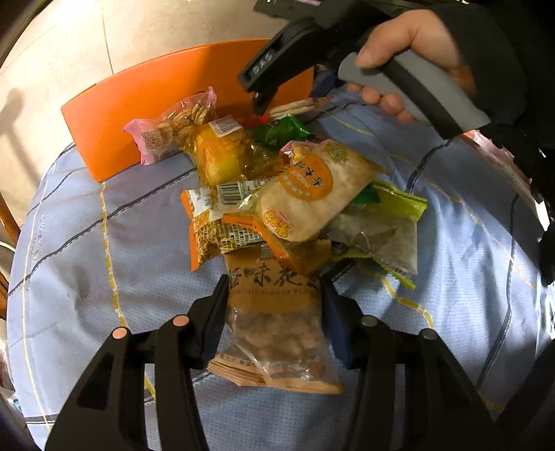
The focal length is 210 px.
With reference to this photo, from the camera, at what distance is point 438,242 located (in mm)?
135

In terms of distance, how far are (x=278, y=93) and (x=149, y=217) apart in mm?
226

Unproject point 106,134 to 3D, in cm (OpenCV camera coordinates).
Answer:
(-18.3, -10.2, 16.2)

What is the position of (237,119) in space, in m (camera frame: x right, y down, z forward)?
(-0.048, -0.139, 0.246)

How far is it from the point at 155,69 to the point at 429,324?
31.5cm

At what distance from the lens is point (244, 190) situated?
0.452 ft

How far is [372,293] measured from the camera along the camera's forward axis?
115 millimetres

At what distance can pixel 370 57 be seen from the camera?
0.356ft

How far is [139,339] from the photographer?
0.067 m

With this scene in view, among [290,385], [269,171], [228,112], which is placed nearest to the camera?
[290,385]

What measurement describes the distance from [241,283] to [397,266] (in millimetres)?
93

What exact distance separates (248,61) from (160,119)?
4.96 inches

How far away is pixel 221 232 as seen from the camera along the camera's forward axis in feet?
0.410

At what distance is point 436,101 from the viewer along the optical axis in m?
0.096

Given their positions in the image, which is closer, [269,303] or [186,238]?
[269,303]

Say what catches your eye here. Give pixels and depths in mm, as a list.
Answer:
- peanut bag (278, 330): 89 mm

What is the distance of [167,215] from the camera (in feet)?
0.511

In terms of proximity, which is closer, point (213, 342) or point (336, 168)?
point (213, 342)
